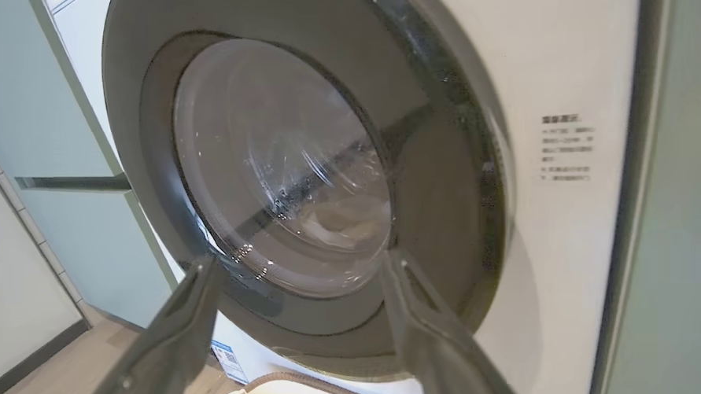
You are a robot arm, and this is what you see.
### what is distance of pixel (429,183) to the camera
0.299 m

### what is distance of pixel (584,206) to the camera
0.283 m

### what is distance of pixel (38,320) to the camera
0.974 m

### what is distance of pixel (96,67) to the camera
0.467 m

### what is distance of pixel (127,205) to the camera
0.598 m

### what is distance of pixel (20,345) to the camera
0.940 m

